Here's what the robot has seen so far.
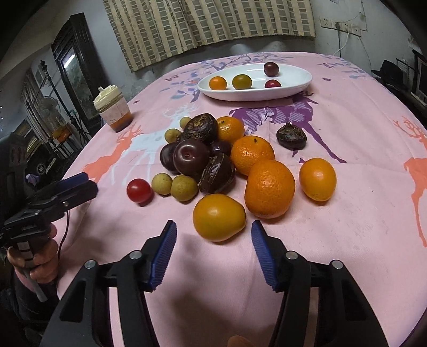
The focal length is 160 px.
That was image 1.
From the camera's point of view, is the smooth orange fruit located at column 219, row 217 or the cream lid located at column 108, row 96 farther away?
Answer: the cream lid
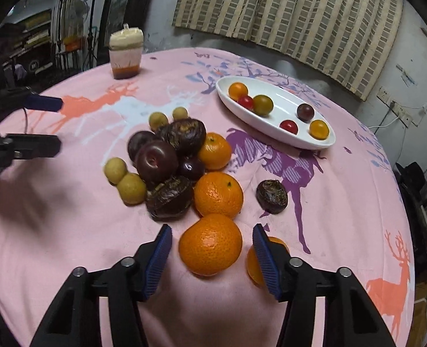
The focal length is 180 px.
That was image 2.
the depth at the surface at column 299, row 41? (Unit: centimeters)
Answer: about 74.8 cm
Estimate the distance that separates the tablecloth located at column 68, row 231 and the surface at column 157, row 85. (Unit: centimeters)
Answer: about 31.2 cm
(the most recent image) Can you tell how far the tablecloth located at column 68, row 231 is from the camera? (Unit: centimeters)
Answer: about 11.0 cm
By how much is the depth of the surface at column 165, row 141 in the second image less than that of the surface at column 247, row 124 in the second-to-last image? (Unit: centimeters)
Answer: 7.2 cm
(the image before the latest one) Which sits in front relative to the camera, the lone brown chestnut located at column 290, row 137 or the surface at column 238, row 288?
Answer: the surface at column 238, row 288
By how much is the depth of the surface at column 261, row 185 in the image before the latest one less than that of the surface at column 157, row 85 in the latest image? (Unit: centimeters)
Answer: 20.9 cm
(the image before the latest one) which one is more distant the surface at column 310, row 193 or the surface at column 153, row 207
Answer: the surface at column 153, row 207
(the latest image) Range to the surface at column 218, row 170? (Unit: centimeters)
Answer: about 19.8 cm
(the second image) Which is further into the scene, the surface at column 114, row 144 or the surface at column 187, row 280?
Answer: the surface at column 114, row 144
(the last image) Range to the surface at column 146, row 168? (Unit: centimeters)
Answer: about 14.1 cm
